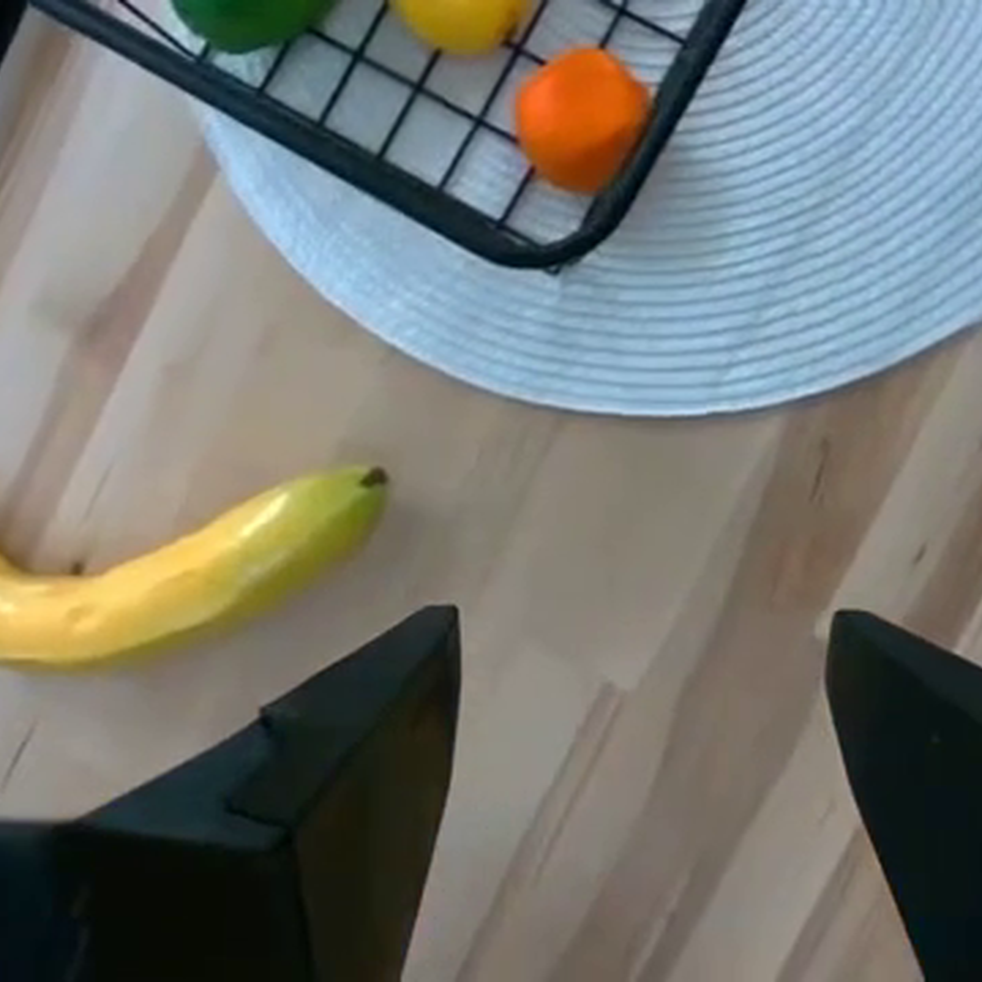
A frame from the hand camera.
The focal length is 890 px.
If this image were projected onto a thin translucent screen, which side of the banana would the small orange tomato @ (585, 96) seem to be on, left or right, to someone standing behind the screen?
left
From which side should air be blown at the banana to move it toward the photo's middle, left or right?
left
